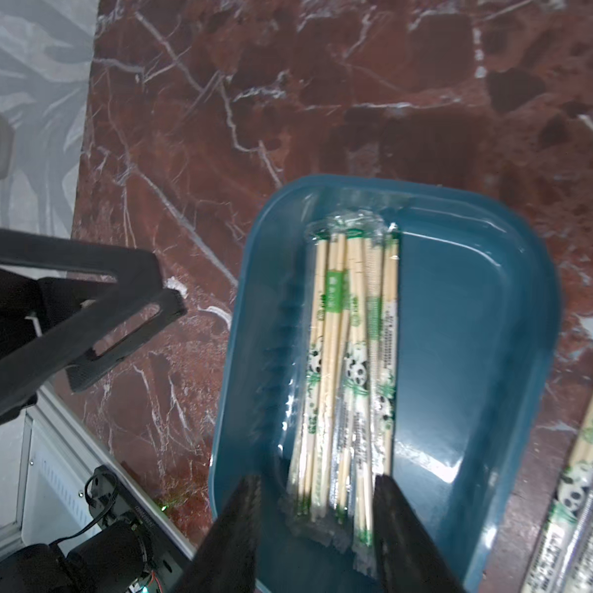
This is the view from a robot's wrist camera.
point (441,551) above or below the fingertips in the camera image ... below
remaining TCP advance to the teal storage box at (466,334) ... 114 millimetres
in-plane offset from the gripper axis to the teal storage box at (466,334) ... 93 millimetres right; 24 millimetres down
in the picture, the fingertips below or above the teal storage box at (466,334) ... below
